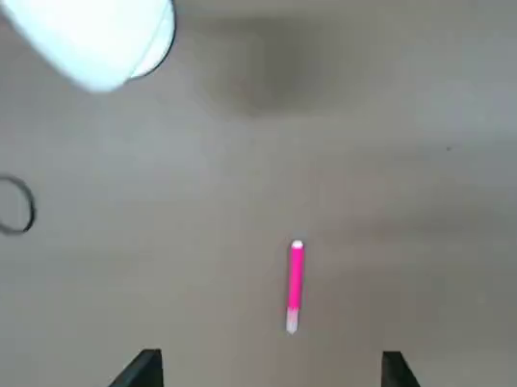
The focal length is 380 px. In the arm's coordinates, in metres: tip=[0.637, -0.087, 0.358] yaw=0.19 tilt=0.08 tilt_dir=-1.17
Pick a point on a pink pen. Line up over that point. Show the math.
Pink pen: pixel (295, 287)
Where the gripper would land: (288, 219)
Offset right in the picture ≈ 0.008 m
Offset up in the picture ≈ -0.094 m
Picture right, in the arm's axes = (cos(yaw), sin(yaw)) = (cos(0.19), sin(0.19)) = (0.982, 0.189)
Picture up, in the arm's axes = (-sin(yaw), cos(yaw)) = (-0.189, 0.982)
Move = offset right × picture right + offset up × picture up = 0.008 × (0.982, 0.189) + (-0.094) × (-0.189, 0.982) = (0.026, -0.091) m
New position = tip + move = (0.637, -0.087) + (0.026, -0.091) = (0.663, -0.178) m
Length of the move = √(0.026² + (-0.091)²) = 0.095 m
Lined up before the move (within 0.02 m)? 0.095 ≥ 0.02, so no
